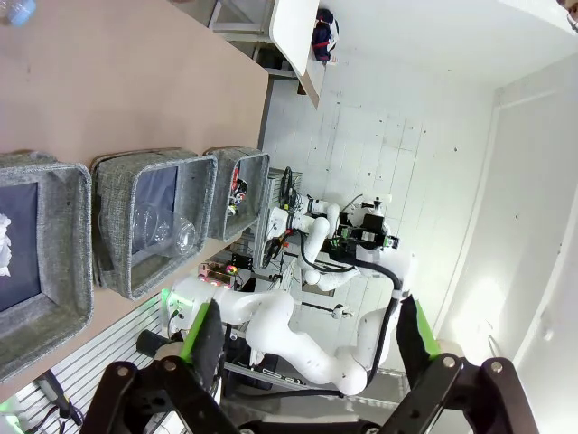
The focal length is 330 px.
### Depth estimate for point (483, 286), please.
Roughly 2.74m from the viewpoint.

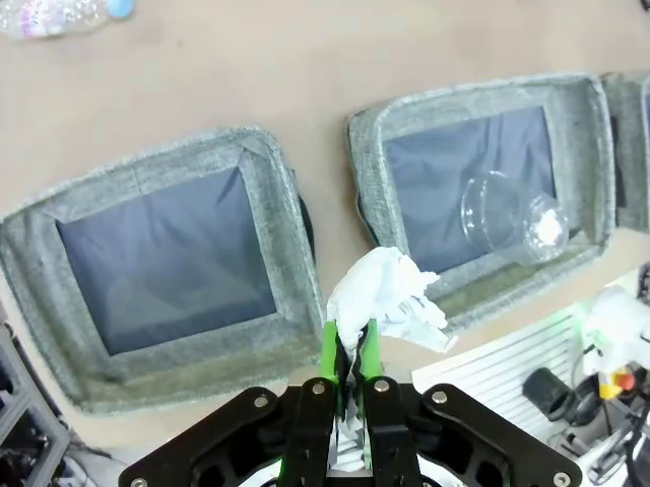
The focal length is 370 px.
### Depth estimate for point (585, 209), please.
Roughly 0.38m from the viewpoint.

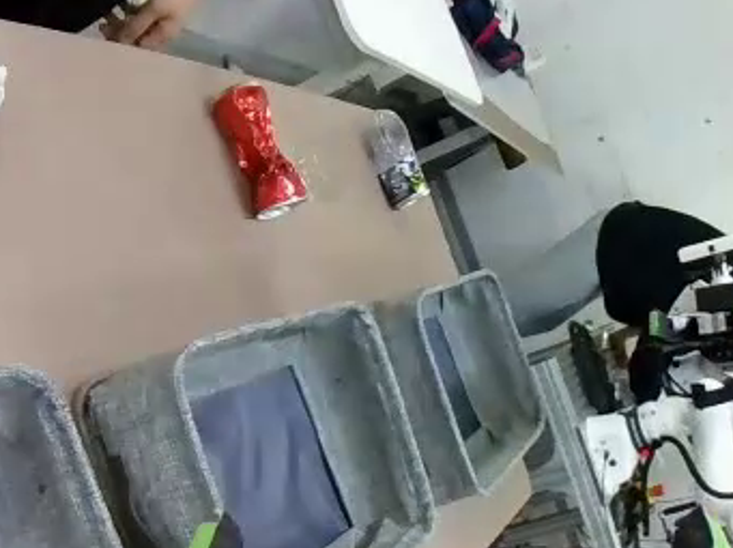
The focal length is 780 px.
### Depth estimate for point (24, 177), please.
Roughly 0.51m from the viewpoint.

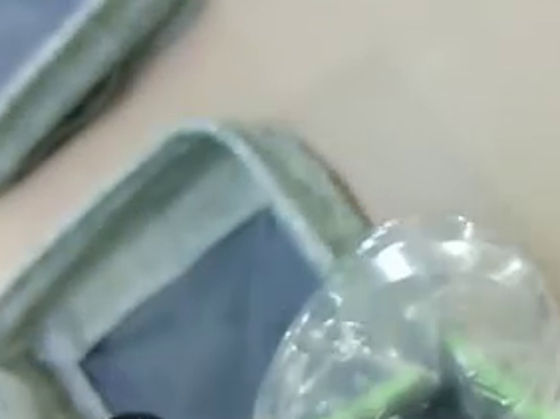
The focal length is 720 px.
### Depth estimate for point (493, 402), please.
Roughly 0.11m from the viewpoint.

